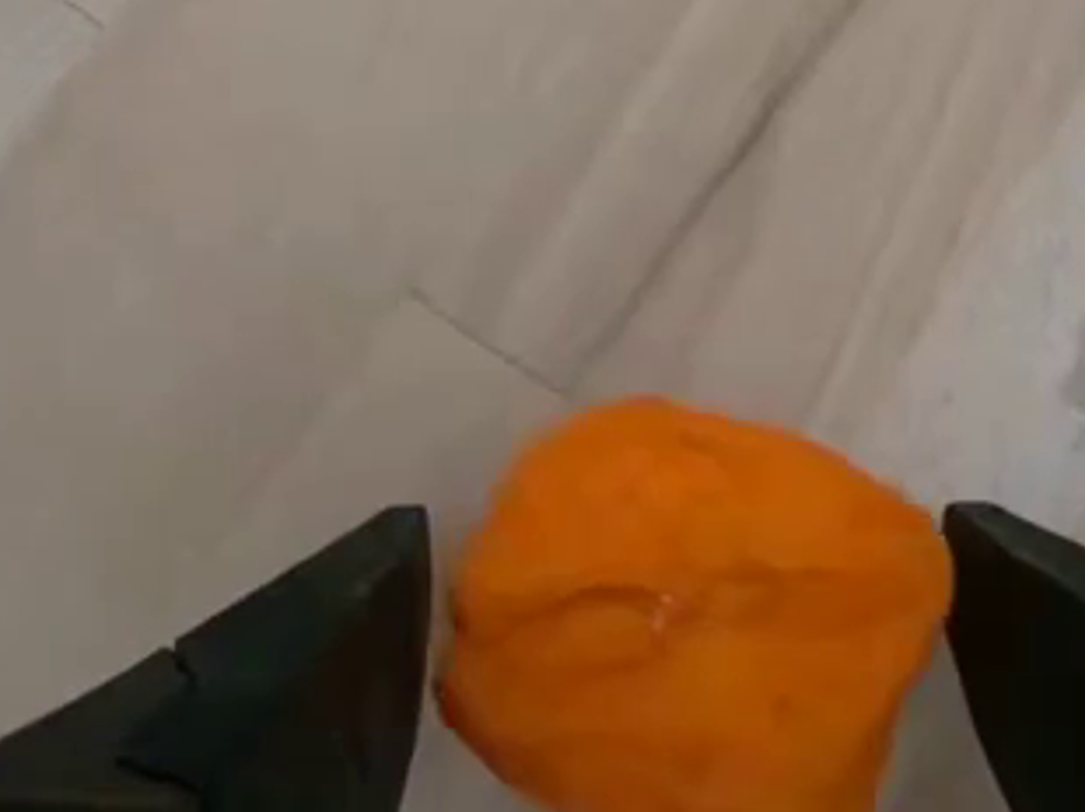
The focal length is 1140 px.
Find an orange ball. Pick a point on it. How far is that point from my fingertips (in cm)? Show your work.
Where the fingertips would meet: pixel (682, 550), depth ≈ 10.9 cm
Orange ball: pixel (684, 624), depth ≈ 8.5 cm
Forward = object depth - fingertip depth = 8.5 - 10.9 = -2.4 cm
Right of the fingertips ≈ -0.2 cm
Down from the fingertips ≈ 0.2 cm
Total distance = sqrt(forward^2 + right^2 + down^2) = sqrt((-2.4)^2 + (-0.2)^2 + 0.2^2) = 2.4 cm
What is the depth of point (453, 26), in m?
0.127
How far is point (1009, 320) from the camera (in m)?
0.117
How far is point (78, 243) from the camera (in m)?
0.124
